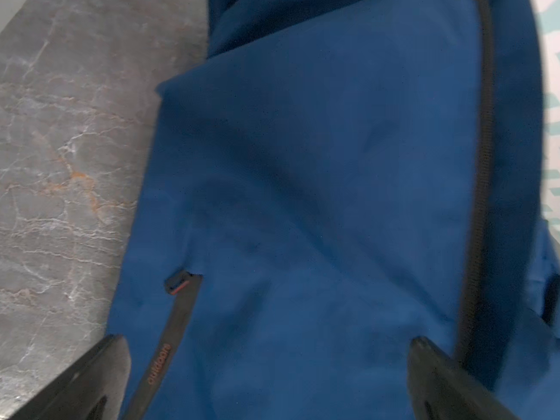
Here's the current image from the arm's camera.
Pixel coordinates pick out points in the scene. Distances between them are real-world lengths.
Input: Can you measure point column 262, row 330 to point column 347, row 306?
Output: 4.7 centimetres
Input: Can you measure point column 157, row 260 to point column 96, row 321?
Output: 8.8 centimetres
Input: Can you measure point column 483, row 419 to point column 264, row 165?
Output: 11.5 centimetres
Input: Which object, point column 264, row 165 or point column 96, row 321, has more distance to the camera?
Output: Point column 96, row 321
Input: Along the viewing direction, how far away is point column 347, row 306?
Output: 15.6 centimetres
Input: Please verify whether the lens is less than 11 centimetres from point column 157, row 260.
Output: No
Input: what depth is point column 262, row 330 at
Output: 16.1 centimetres
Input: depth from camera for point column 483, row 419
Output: 7.1 centimetres
